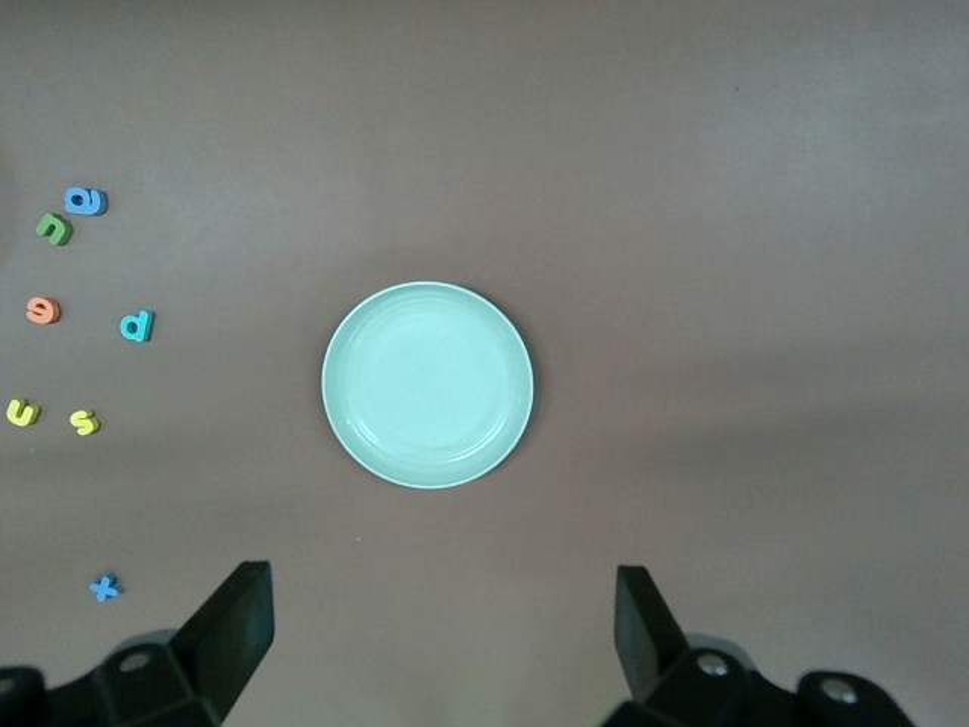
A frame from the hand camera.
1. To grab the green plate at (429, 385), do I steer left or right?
Left
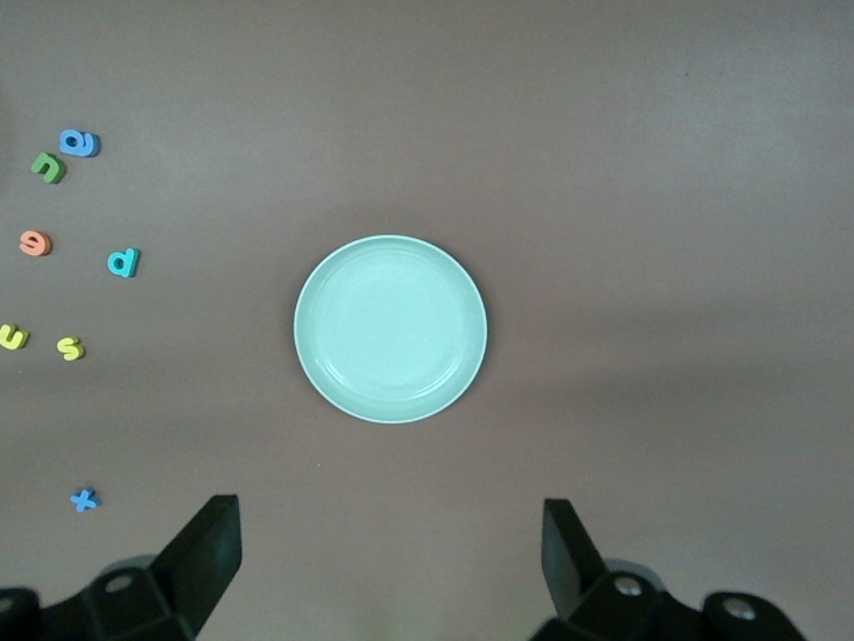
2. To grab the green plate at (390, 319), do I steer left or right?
Left
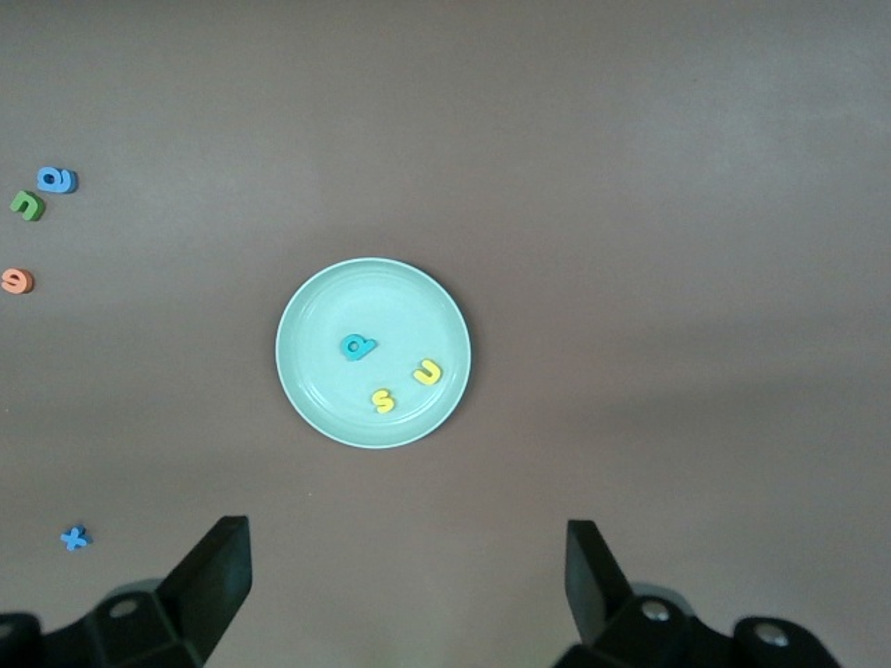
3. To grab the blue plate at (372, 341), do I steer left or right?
Left
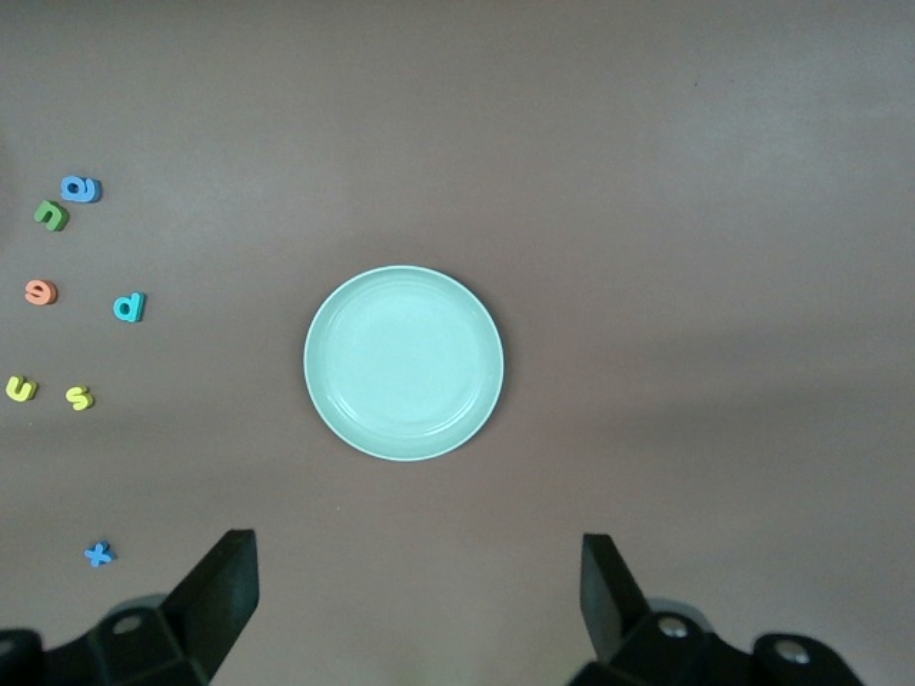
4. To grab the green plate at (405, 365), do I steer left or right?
Left
